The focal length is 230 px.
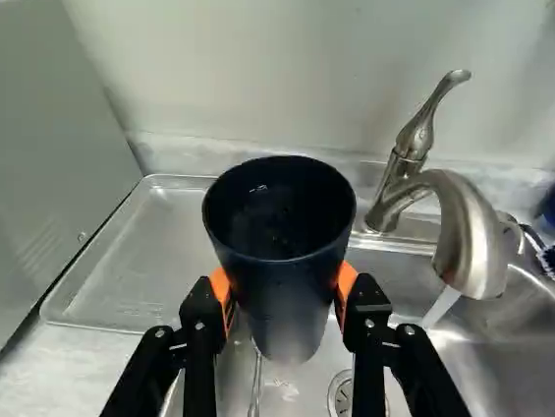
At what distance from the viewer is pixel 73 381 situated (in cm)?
26.6

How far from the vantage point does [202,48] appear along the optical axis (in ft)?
1.26

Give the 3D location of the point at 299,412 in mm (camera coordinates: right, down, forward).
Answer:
(39, 367, 402)

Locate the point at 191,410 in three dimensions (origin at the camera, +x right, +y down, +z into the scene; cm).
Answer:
(-3.2, 7.5, 8.4)

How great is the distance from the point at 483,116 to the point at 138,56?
580 millimetres

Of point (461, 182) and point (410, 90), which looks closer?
point (461, 182)

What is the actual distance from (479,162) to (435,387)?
1.640 ft

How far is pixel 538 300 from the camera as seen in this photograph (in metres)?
0.36

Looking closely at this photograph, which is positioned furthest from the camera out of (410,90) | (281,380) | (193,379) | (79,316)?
(281,380)

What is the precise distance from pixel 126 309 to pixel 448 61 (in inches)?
22.91

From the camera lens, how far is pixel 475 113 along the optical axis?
38.6 cm

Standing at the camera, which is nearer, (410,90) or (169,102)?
(410,90)

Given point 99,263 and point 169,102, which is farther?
point 169,102

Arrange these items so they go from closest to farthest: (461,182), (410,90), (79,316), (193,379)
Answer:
(193,379) < (461,182) < (79,316) < (410,90)

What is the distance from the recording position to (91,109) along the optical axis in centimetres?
36.9

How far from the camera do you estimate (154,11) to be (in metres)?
0.36

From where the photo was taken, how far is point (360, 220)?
43.7 cm

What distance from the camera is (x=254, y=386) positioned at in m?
0.43

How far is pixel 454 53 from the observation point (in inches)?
13.33

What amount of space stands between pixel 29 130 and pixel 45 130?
0.065 ft

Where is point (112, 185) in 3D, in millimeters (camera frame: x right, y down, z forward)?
(-288, -40, 420)

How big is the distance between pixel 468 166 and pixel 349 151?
0.22 m

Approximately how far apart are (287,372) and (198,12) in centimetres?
62.2
